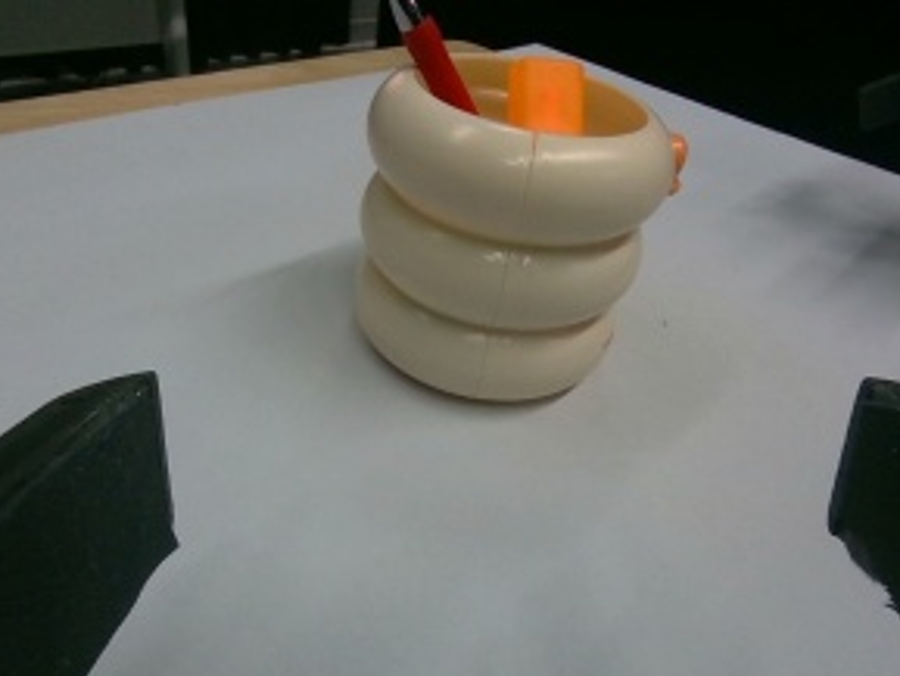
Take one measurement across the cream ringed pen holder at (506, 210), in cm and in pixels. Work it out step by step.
Physical size ≈ 9.6 cm
Edges: (365, 195), (636, 267)
Size in the image = √((636 − 365)² + (267 − 195)²) = 280 px
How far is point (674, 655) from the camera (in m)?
0.183
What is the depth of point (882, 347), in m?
0.325
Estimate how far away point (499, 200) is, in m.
0.196
